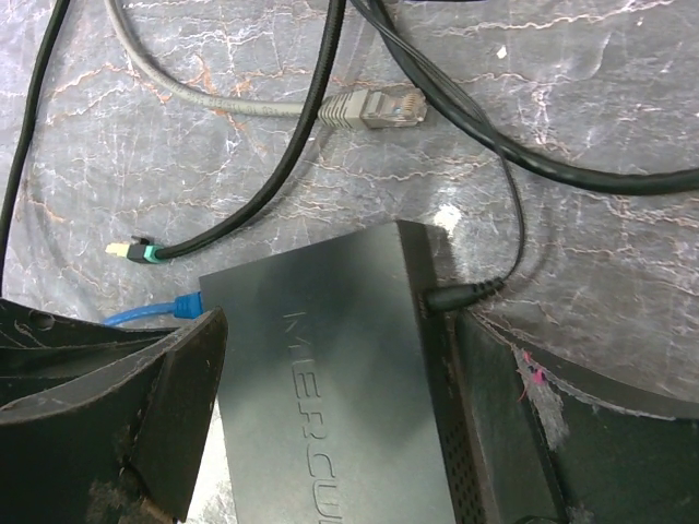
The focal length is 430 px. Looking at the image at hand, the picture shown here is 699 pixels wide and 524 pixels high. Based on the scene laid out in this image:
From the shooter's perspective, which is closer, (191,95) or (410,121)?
(410,121)

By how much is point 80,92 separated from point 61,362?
21.6 centimetres

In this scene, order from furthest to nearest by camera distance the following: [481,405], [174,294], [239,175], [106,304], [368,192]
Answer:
[106,304]
[174,294]
[239,175]
[368,192]
[481,405]

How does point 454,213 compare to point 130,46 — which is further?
point 130,46

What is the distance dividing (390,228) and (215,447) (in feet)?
0.52

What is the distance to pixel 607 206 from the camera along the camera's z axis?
0.13 metres

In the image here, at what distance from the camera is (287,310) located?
0.16 meters

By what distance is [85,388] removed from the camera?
0.275 feet

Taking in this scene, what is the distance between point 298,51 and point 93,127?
171mm

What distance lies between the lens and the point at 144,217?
0.25 metres

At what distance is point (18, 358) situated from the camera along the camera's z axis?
141 mm

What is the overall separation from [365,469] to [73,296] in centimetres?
25.2

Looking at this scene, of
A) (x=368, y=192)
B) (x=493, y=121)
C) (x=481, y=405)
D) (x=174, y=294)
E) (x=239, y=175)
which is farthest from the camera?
(x=174, y=294)

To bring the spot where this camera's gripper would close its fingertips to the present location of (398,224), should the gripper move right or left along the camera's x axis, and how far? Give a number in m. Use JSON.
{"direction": "right", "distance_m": 0.018}

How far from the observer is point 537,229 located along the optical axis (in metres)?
0.14

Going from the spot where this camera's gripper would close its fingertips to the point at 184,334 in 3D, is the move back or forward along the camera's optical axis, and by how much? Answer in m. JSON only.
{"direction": "back", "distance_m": 0.029}

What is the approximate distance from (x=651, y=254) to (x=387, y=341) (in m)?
0.08

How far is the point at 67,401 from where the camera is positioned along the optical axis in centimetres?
7.5

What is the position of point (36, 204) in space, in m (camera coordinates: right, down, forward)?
(-0.237, -0.045, 0.322)

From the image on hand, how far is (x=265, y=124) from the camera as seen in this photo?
0.657ft

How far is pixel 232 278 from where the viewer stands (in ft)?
0.58

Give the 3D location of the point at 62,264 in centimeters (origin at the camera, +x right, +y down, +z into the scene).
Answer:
(-20.4, 0.1, 30.3)

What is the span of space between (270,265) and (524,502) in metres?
0.11

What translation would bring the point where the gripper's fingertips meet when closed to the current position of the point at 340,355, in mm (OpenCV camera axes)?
(-1, 11, 0)

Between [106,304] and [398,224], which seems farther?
[106,304]

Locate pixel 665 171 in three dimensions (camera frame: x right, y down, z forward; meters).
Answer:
(0.092, -0.026, 0.122)

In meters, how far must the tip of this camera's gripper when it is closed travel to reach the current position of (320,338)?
0.01
